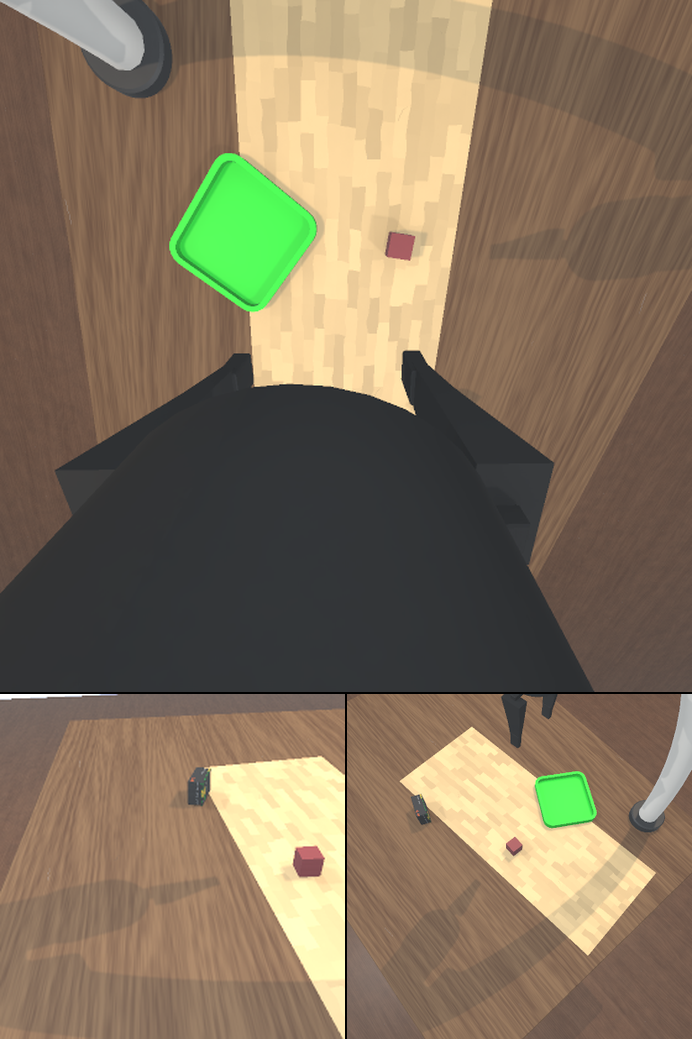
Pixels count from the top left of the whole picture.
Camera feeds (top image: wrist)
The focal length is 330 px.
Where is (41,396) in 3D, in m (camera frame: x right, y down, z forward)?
(-1.422, 0.234, 1.545)

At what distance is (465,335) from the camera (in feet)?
1.599

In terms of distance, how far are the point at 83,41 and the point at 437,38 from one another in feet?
1.131

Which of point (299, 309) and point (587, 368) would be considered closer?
point (299, 309)

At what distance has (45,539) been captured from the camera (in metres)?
1.887

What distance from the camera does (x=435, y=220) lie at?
0.429 meters

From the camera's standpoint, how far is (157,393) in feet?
1.727

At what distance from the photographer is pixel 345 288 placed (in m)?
0.462

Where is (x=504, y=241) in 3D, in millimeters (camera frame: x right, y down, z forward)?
(211, -139, 439)

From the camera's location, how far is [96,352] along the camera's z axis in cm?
50.1

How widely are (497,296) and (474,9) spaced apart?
321mm

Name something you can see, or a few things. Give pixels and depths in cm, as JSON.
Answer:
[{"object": "tray", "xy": [243, 234], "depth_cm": 43.4}, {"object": "cube", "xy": [400, 246], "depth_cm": 41.3}]

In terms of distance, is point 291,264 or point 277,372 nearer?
point 291,264

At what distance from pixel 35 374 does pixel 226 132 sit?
1.731 m

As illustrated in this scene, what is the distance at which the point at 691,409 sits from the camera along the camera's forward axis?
154.9 centimetres

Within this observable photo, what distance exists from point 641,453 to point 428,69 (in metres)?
2.057

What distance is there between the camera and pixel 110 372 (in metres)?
0.513

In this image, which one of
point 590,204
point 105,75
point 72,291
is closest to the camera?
point 105,75
